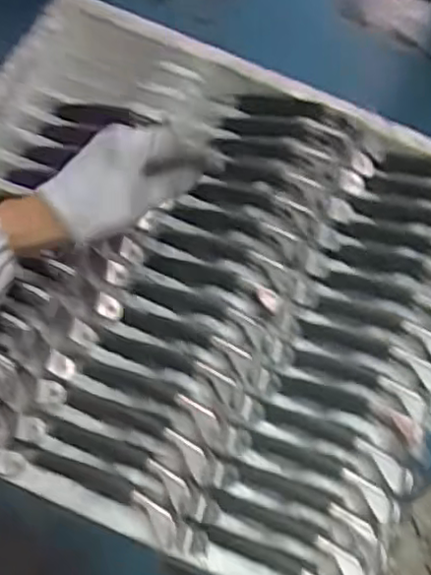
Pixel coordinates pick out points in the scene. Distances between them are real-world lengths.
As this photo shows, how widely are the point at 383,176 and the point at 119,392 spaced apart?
1.279 ft

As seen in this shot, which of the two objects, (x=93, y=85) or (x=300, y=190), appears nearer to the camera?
(x=300, y=190)

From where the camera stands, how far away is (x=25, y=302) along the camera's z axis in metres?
0.64

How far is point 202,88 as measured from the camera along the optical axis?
81.6 cm

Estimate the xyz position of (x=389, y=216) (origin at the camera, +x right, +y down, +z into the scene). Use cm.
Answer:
(19.5, -7.5, 76.2)

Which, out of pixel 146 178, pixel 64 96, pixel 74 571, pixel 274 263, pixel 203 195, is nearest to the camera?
pixel 146 178

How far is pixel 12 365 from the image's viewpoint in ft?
1.97

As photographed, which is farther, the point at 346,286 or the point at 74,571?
the point at 74,571

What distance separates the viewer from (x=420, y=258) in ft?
2.35

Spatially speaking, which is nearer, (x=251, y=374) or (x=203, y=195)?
(x=251, y=374)

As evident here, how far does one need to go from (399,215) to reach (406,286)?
0.09 m

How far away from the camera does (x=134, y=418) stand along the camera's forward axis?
60.3 centimetres

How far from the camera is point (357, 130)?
0.78 m

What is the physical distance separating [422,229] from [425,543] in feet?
1.35

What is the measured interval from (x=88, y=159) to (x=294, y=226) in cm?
26.6

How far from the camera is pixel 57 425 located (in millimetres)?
624

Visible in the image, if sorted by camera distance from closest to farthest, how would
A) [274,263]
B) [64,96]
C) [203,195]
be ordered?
1. [274,263]
2. [203,195]
3. [64,96]

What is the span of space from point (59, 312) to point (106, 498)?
0.611 ft

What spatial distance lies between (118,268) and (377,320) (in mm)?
271

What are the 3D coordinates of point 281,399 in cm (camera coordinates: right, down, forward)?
(6.7, 11.3, 65.0)

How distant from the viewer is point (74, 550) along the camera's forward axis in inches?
47.03

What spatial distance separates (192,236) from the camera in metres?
0.72

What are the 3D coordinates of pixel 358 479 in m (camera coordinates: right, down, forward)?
(0.132, 0.175, 0.572)
